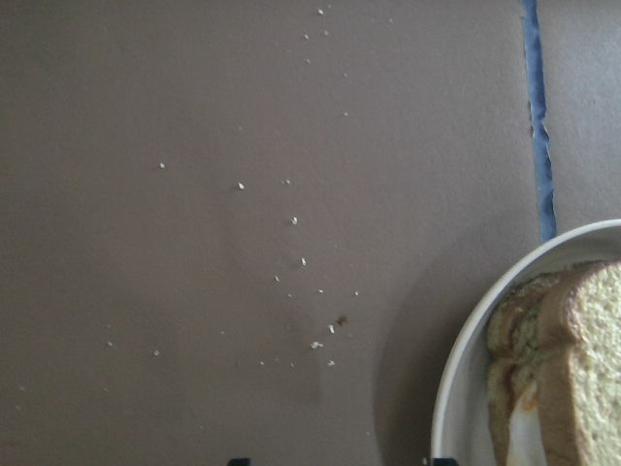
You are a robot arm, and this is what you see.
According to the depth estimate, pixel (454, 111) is 22.4 cm from the camera.
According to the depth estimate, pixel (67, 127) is 18.9 cm from the camera.
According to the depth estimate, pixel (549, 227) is 23.1 cm from the camera.
